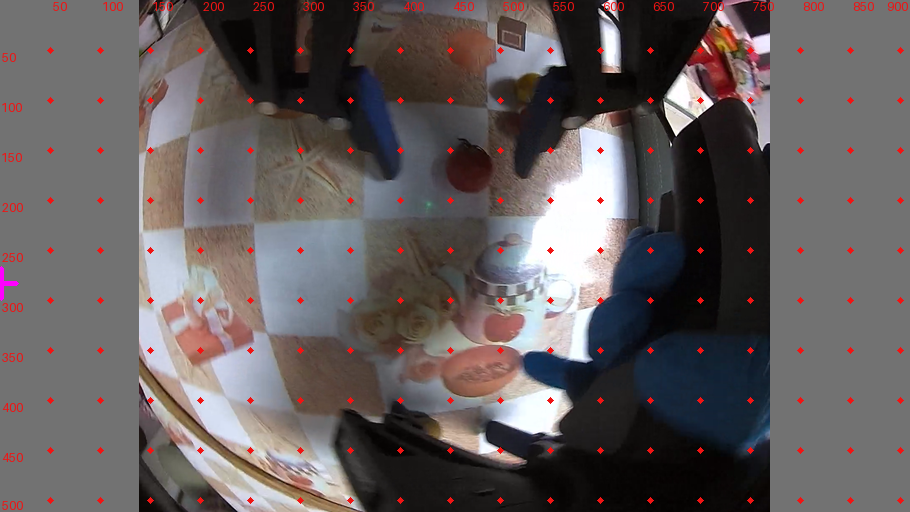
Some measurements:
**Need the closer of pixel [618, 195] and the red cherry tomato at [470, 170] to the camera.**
the red cherry tomato at [470, 170]

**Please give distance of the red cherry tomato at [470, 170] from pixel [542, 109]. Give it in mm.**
47 millimetres

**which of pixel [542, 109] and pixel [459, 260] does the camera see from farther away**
pixel [459, 260]

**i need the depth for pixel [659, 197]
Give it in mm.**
143 millimetres

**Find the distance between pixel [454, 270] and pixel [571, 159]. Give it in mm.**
101 millimetres

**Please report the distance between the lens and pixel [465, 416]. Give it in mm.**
157 millimetres

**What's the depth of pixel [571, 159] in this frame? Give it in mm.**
144 millimetres

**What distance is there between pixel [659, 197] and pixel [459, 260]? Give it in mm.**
154 millimetres

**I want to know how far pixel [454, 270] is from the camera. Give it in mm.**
138 millimetres

